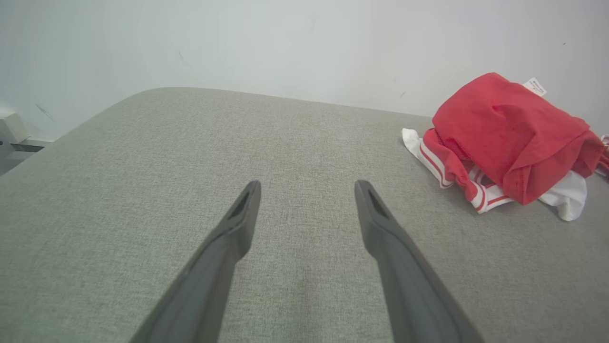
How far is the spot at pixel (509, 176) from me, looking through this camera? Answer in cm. ~22.9 cm
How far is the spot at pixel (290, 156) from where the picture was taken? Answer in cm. ~28.4 cm
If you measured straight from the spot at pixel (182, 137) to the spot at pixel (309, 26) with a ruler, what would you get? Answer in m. ~0.438 m
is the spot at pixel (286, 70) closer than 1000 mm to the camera yes
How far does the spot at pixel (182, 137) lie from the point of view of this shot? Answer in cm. ~29.5 cm
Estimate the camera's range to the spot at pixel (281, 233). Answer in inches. ~8.1 in
